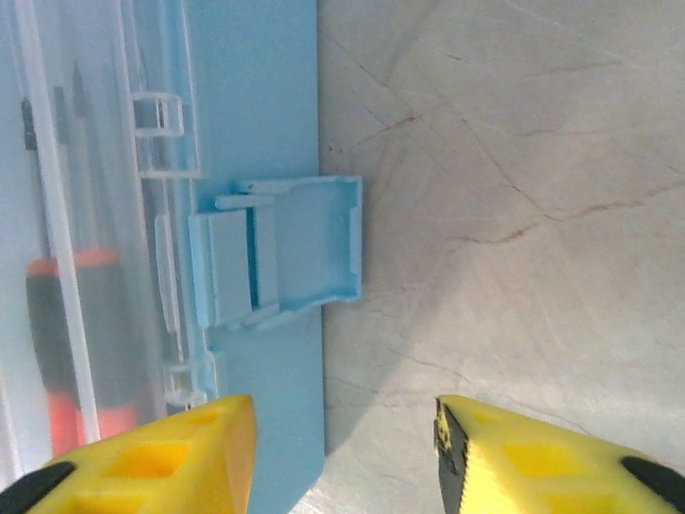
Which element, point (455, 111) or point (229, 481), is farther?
point (455, 111)

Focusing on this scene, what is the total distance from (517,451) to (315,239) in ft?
0.34

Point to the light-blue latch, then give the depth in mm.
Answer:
(282, 254), 142 mm

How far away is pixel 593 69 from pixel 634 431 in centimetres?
10.8

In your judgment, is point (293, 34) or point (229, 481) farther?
point (293, 34)

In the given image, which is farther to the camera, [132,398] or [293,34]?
[293,34]

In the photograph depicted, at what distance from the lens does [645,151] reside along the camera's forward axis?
4.46 inches

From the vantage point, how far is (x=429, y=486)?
173 millimetres

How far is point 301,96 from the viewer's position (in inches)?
6.01

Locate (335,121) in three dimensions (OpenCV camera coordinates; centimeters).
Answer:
(-0.1, -5.4, 16.5)

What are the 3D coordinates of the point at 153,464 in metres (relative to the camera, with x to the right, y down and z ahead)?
(-0.031, 0.035, 0.071)

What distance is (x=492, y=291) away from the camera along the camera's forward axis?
0.14m

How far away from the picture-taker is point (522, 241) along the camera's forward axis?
0.14 meters

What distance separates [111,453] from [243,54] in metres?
0.11

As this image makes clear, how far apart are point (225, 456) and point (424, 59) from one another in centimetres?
13.2

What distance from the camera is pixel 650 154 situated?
0.11 meters

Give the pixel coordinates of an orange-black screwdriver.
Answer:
[107, 334]

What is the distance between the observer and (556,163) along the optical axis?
0.413 ft

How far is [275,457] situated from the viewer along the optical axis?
0.17 metres
